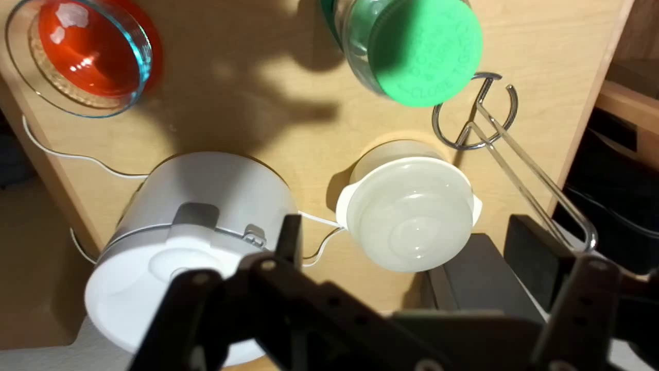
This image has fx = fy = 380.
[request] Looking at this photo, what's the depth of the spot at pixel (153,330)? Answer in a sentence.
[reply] As far as I can tell, the spot at pixel (153,330) is 8.8 centimetres from the camera.
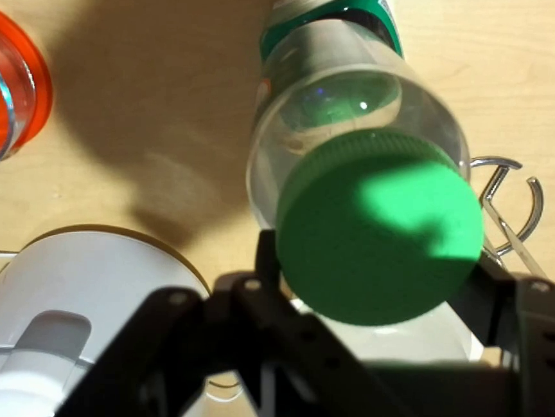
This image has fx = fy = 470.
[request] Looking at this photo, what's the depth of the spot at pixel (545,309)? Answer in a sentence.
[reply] As far as I can tell, the spot at pixel (545,309) is 11.4 centimetres from the camera.
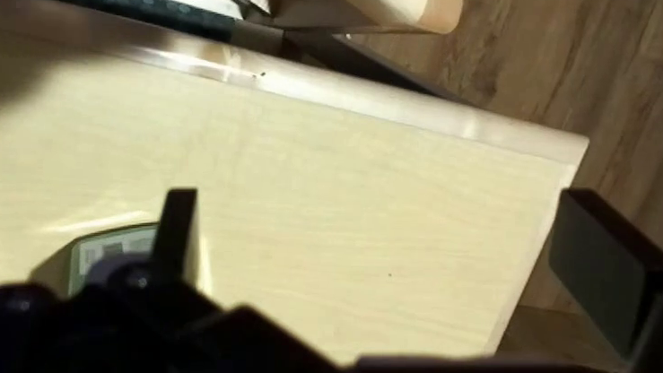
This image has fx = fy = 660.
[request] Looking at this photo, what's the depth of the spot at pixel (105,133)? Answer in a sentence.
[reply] As far as I can tell, the spot at pixel (105,133) is 49.1 centimetres from the camera.
